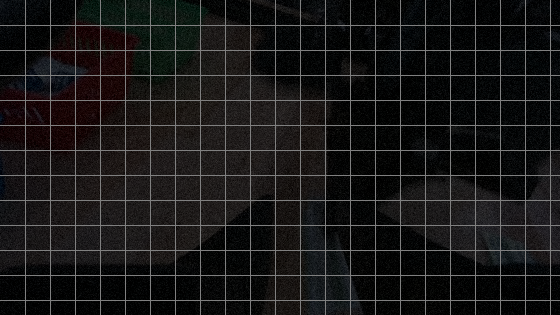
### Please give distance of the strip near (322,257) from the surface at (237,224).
They're about 13.4 centimetres apart.

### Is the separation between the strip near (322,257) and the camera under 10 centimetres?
No.

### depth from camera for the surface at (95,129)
Roughly 23.7 centimetres.

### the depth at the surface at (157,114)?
Approximately 26.9 centimetres.

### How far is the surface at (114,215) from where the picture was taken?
About 18.5 centimetres from the camera.

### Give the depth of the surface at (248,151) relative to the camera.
25.9 centimetres.

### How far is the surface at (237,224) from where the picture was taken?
Maybe 7.8 centimetres.

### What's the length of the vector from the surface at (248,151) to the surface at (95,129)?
Roughly 12.9 centimetres.

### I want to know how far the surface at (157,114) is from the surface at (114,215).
~11.7 centimetres

